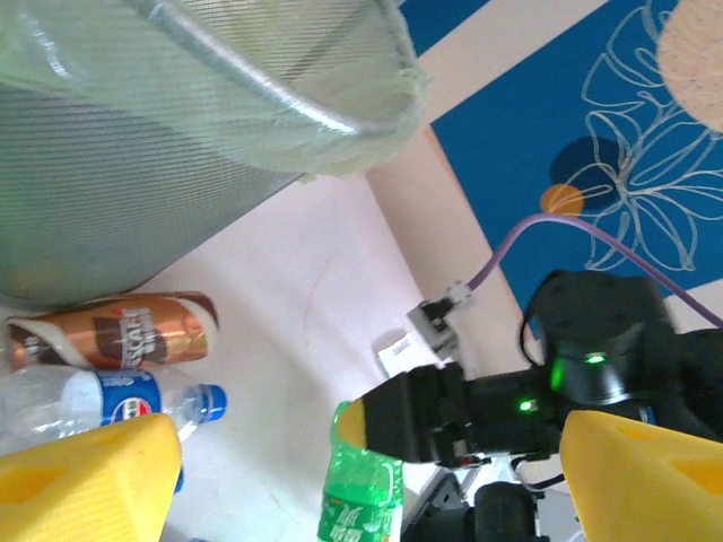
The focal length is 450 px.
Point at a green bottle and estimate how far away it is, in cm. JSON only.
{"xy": [363, 508], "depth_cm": 31.1}
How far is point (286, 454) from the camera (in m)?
0.434
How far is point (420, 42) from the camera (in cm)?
76.4
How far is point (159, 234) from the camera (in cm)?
25.9
